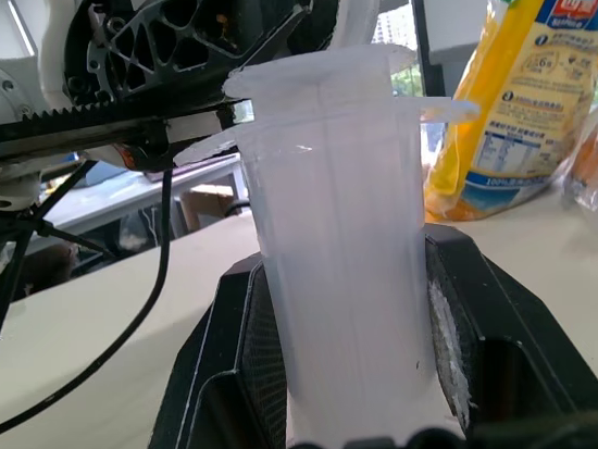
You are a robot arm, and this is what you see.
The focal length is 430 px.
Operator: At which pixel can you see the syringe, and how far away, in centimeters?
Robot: (345, 247), 7.8 cm
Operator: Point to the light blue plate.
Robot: not in frame
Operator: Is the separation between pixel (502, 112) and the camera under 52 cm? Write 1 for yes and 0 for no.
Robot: 1
